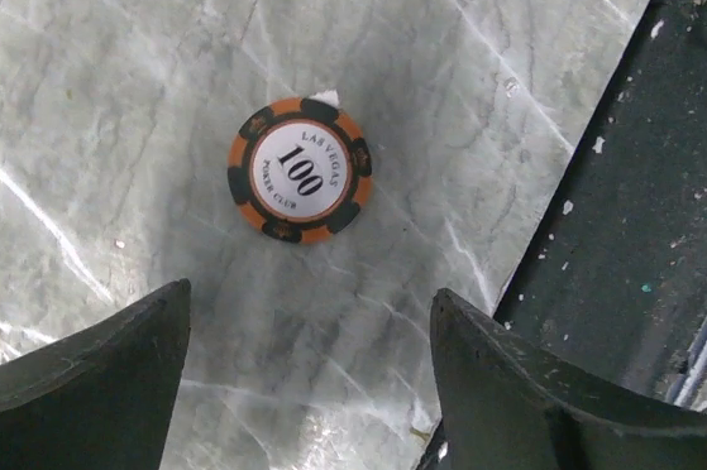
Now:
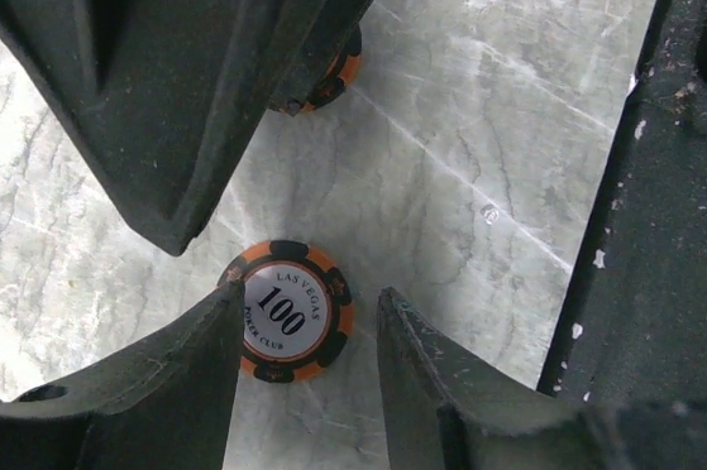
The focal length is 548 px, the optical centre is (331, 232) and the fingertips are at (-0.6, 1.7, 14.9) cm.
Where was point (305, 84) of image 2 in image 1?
out of view
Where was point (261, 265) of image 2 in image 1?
[287, 121]
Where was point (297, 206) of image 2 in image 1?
[328, 48]
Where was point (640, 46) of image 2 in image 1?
out of view
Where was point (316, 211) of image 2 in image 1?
[346, 57]
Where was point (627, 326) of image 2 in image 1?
[609, 209]
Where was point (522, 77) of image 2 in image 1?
out of view
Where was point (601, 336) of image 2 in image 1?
[586, 215]
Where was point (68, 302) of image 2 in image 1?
[65, 115]
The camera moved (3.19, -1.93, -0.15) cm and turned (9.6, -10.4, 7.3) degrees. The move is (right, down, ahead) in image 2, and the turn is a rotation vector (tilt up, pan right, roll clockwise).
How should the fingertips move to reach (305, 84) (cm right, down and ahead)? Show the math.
Match in image 1: out of view, so can't triangulate
Estimated depth ≈ 14.6 cm
Right of the camera = (x − centre x) × depth / focal length = (305 − 331) × 14.6 / 548 = -0.7 cm
Down from the camera = (y − centre y) × depth / focal length = (84 − 232) × 14.6 / 548 = -3.9 cm
Offset = (right, down, depth) − fingertips = (-0.7, -3.9, 14.6) − (-0.6, 1.7, 14.9) = (-0.1, -5.6, -0.3) cm
If I closed now, would that point be between the fingertips? no
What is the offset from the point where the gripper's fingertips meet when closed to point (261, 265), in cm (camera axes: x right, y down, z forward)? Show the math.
Match in image 1: (287, 121)
Lens distortion: small
With the camera's turn undone = (287, 121) rotated by (-9.6, 10.4, -7.3) degrees = (379, 214)
Shift in x = 379 − 261 = 118 px
Pixels from centre = 379 − 331 = 48 px
Depth = (focal length × move right − pixels from centre × move ahead) / shift = (548 × 3.19 − 48 × (-0.15)) / 118 = (1748.12 − (-7.2)) / 118 = 1755.32 / 118 = 14.9 cm
Right of the camera = (x − centre x) × depth / focal length = (261 − 331) × 14.9 / 548 = -1.9 cm
Down from the camera = (y − centre y) × depth / focal length = (265 − 232) × 14.9 / 548 = 0.9 cm
Offset = (right, down, depth) − fingertips = (-1.9, 0.9, 14.9) − (-0.6, 1.7, 14.9) = (-1.3, -0.8, 0.0) cm
If I closed now, would that point be between the fingertips? maybe
